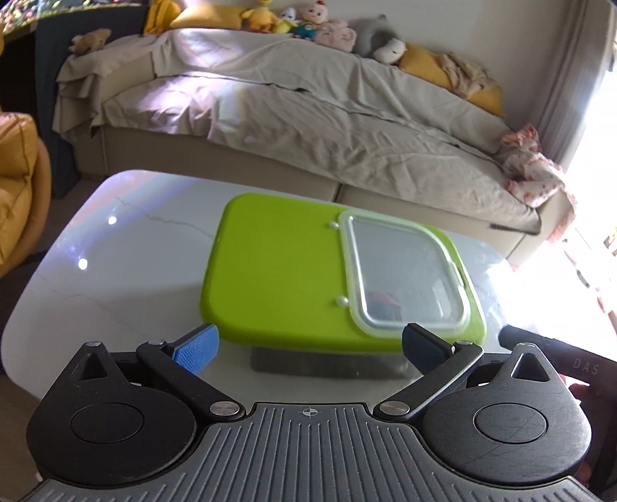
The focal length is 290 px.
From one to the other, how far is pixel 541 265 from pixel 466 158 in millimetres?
1136

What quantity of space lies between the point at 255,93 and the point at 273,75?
328 millimetres

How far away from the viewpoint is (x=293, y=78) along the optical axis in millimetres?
1297

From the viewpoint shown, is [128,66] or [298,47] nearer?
[128,66]

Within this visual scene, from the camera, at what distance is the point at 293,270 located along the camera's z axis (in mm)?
329

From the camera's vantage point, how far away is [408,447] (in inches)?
1.89

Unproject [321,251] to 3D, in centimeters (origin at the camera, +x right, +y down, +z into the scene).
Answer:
(1.6, -0.6, 35.9)

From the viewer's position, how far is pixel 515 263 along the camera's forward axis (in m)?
1.386

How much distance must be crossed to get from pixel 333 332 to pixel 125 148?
3.810 ft

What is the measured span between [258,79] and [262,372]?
4.633 ft

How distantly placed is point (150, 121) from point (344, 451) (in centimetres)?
117.3

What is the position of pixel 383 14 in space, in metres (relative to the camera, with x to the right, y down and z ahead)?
(0.428, -1.387, 1.185)

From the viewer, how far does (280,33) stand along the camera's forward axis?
120.1 centimetres

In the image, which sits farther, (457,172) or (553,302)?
(553,302)

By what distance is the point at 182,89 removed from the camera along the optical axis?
98.7 centimetres

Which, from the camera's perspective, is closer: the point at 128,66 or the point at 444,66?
the point at 128,66

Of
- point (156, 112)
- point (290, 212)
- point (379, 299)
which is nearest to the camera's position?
point (379, 299)

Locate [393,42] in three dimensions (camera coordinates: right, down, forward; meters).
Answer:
(0.470, -1.184, 1.237)

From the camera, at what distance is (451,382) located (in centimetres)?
7.3

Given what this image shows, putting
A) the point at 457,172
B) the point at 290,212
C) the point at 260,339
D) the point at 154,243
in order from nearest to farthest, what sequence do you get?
the point at 260,339 < the point at 290,212 < the point at 154,243 < the point at 457,172

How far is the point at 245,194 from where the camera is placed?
0.402 meters

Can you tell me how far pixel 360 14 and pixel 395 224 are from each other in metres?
1.541

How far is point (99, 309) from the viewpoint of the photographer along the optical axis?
361 millimetres
